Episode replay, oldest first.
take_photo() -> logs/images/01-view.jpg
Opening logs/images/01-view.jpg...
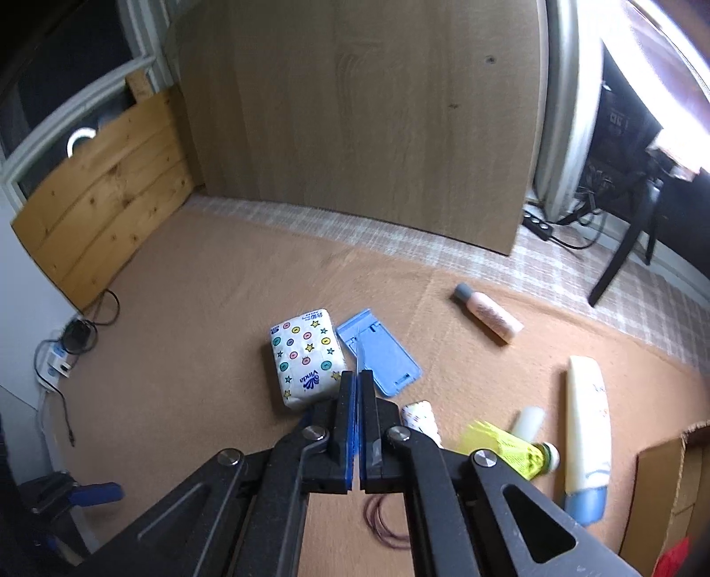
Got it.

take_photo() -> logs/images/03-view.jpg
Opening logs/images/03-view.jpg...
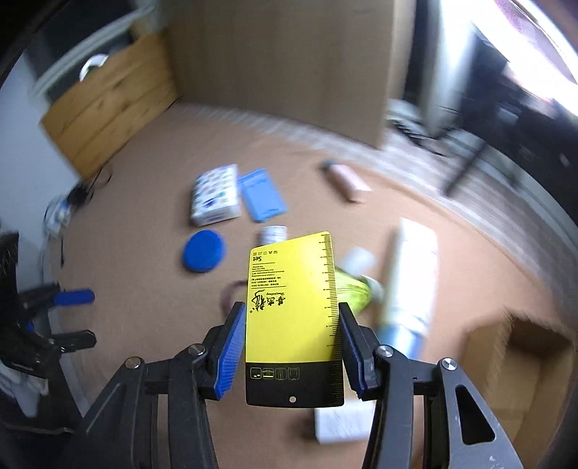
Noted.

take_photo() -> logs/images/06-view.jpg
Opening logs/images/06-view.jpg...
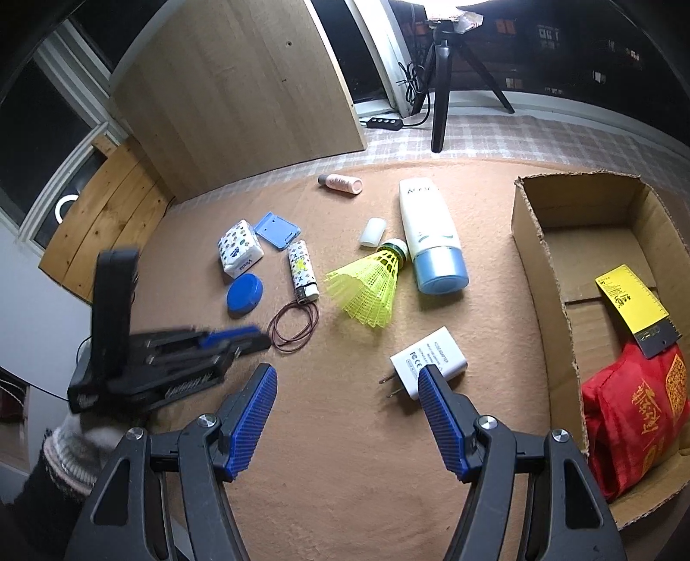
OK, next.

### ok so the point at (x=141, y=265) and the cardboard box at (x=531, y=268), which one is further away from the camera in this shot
The point at (x=141, y=265).

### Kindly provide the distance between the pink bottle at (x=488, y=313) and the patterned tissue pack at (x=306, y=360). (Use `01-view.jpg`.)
157mm.

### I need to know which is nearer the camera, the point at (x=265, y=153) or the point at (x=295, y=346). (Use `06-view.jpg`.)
The point at (x=295, y=346).

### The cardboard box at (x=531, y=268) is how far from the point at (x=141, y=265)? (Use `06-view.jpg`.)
778mm.

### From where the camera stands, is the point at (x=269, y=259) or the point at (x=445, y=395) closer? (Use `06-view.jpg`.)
The point at (x=445, y=395).

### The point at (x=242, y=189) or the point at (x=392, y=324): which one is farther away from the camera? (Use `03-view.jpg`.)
The point at (x=242, y=189).

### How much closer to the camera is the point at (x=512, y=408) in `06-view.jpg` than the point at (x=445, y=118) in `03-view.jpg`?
84mm.

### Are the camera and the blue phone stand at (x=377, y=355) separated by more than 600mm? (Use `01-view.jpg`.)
No.

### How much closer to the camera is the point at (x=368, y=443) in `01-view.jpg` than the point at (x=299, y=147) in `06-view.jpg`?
319mm.

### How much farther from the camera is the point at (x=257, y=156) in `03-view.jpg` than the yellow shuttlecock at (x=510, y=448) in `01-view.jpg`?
183mm.

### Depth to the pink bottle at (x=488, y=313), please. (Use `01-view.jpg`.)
218mm.

